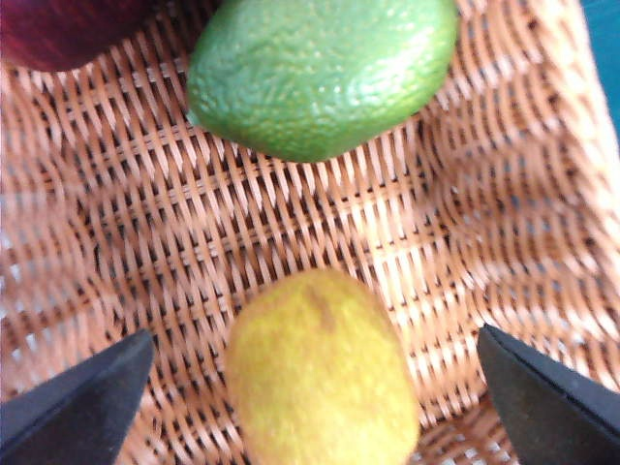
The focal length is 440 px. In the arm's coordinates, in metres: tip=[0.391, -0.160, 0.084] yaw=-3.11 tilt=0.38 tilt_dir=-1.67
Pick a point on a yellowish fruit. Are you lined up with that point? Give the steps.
Yellowish fruit: pixel (320, 372)
Going straight down, the gripper lands at: (320, 335)
Offset right in the image ≈ 0.000 m
Offset up in the image ≈ -0.010 m
Image right, in the arm's axes = (cos(yaw), sin(yaw)) = (cos(-3.11), sin(-3.11)) = (-1.000, -0.032)
Image up, in the arm's axes = (-sin(yaw), cos(yaw)) = (0.032, -1.000)
Move = offset right * image right + offset up * image up = 0.000 * (-1.000, -0.032) + (-0.010) * (0.032, -1.000) = (0.000, 0.010) m
New position = tip + move = (0.391, -0.160) + (0.000, 0.010) = (0.391, -0.150) m
Length of the move = sqrt(0.000^2 + 0.010^2) = 0.010 m
Lined up (within 0.02 m)? 0.010 < 0.02, so yes
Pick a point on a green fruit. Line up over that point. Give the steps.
Green fruit: pixel (320, 78)
Going straight down, the gripper lands at: (320, 335)
Offset right in the image ≈ 0.000 m
Offset up in the image ≈ 0.073 m
Image right, in the arm's axes = (cos(yaw), sin(yaw)) = (cos(-3.11), sin(-3.11)) = (-1.000, -0.032)
Image up, in the arm's axes = (-sin(yaw), cos(yaw)) = (0.032, -1.000)
Move = offset right * image right + offset up * image up = 0.000 * (-1.000, -0.032) + 0.073 * (0.032, -1.000) = (0.002, -0.073) m
New position = tip + move = (0.391, -0.160) + (0.002, -0.073) = (0.393, -0.233) m
Length of the move = sqrt(0.002^2 + (-0.073)^2) = 0.073 m
Lined up already (within 0.02 m)? 0.073 >= 0.02, so no
